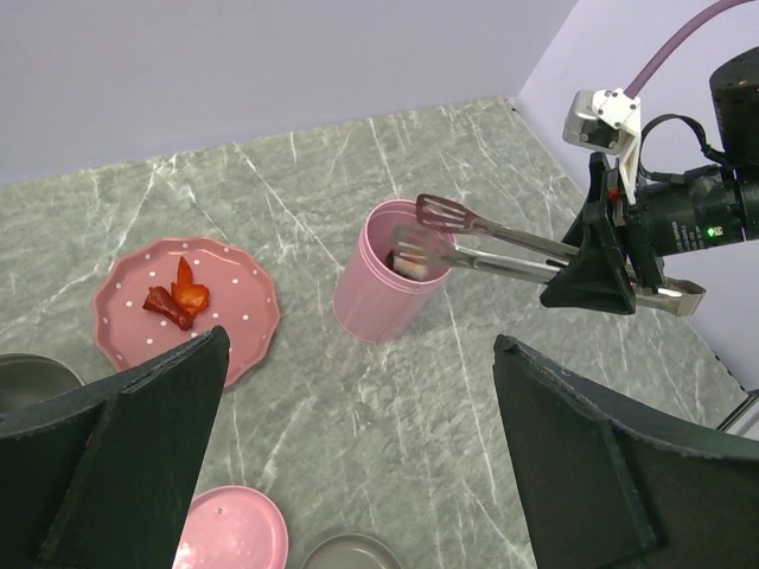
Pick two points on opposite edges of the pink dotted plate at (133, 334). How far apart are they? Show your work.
True size ≈ 19.8 cm
Edges: (94, 295), (279, 319)
Apparent size = √((279 − 94)² + (319 − 295)²) = 187 px
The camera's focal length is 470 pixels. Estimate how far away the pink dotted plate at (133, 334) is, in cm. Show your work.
Distance = focal length × true size / apparent size = 470 × 19.8 / 187 = 49.8 cm
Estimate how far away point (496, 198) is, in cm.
79.6
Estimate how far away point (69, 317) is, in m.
0.499
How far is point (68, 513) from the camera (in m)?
0.074
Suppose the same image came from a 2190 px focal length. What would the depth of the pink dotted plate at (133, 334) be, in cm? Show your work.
Distance = focal length × true size / apparent size = 2190 × 19.8 / 187 = 231.9 cm
